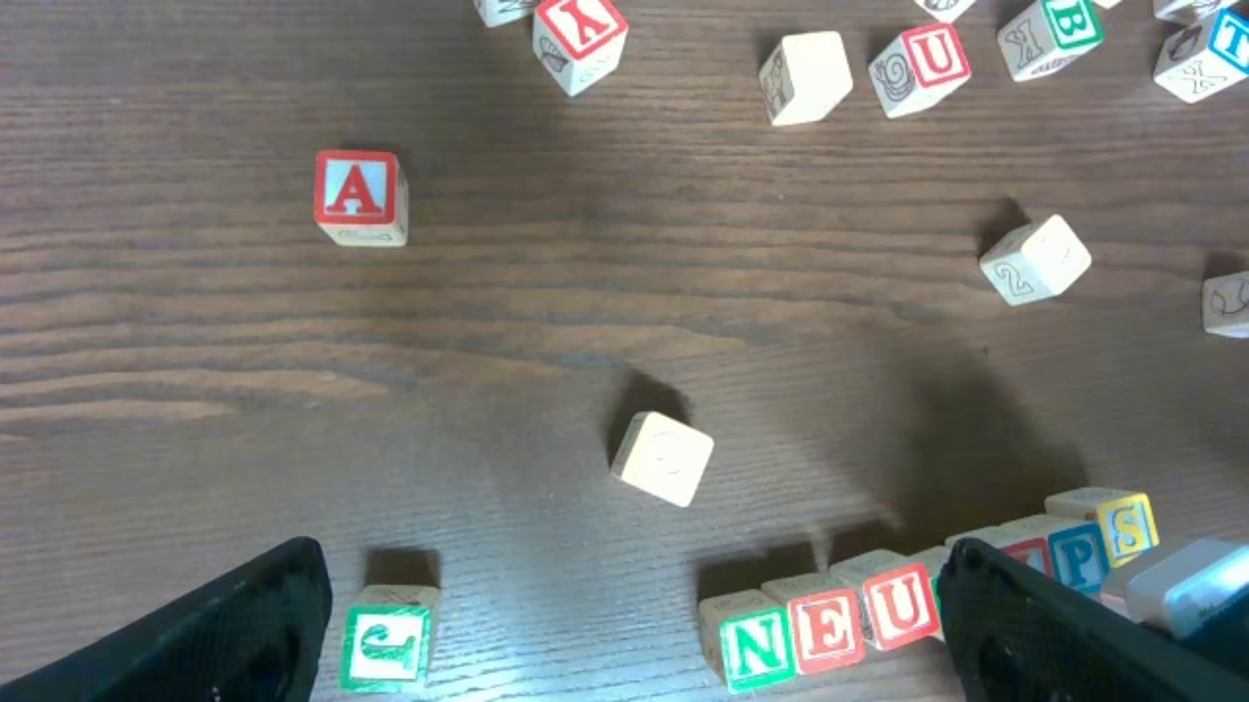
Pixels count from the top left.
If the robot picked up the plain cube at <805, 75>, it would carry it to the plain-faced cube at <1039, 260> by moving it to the right in the frame.
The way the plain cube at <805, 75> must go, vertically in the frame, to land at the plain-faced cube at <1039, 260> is down.
